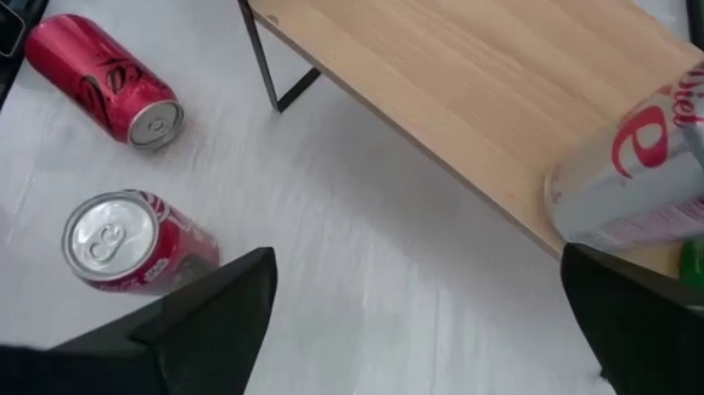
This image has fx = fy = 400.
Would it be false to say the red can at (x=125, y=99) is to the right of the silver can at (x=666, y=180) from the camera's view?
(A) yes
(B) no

(A)

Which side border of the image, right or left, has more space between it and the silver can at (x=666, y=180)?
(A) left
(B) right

(A)

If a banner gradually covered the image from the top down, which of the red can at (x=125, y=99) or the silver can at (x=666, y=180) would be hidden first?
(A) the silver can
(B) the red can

(B)

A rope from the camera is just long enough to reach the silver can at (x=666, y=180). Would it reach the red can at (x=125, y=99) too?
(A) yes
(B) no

(B)

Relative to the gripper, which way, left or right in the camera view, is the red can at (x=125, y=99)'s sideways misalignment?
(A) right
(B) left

(B)

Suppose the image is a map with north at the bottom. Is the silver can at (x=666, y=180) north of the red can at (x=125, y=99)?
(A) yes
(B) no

(A)

